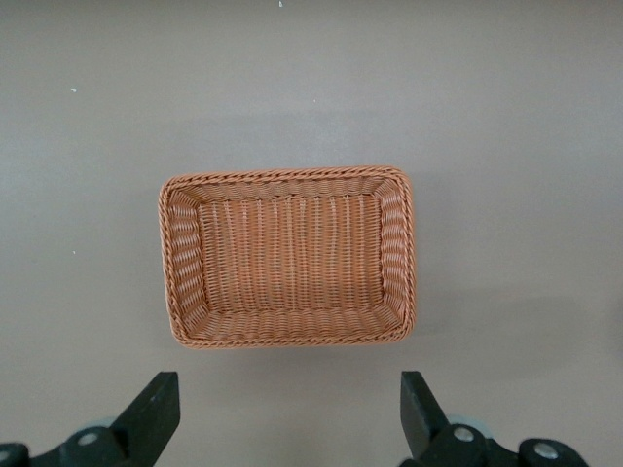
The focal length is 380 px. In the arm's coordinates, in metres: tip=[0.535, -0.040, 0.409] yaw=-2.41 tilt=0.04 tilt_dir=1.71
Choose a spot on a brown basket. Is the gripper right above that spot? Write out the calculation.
Brown basket: pixel (181, 336)
Going straight down, the gripper lands at: (314, 245)
Offset right in the picture: about -0.188 m
Offset up in the picture: about -0.116 m
Picture right, in the arm's axes = (cos(yaw), sin(yaw)) = (cos(-2.41), sin(-2.41)) = (-0.744, -0.668)
Picture up, in the arm's axes = (-sin(yaw), cos(yaw)) = (0.668, -0.744)
Move = offset right * picture right + offset up * picture up = -0.188 * (-0.744, -0.668) + (-0.116) * (0.668, -0.744) = (0.062, 0.212) m
Goal = tip + move = (0.535, -0.040) + (0.062, 0.212) = (0.597, 0.172) m
Length of the move = sqrt(0.062^2 + 0.212^2) = 0.221 m
Lined up (within 0.02 m)? 0.221 >= 0.02, so no
